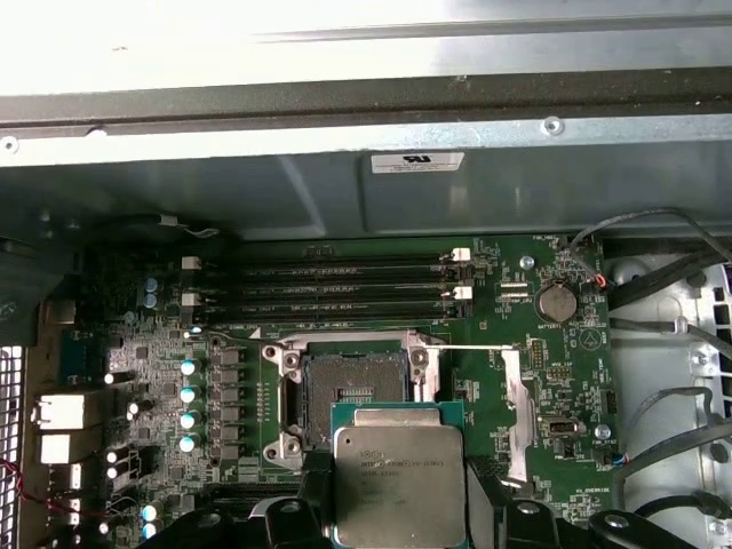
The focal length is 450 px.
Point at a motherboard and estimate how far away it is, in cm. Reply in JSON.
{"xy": [227, 348], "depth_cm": 25.4}
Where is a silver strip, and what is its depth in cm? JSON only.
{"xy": [448, 136], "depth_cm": 11.2}
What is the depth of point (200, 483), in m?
0.249
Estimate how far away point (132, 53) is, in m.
0.307
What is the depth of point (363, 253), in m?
0.260
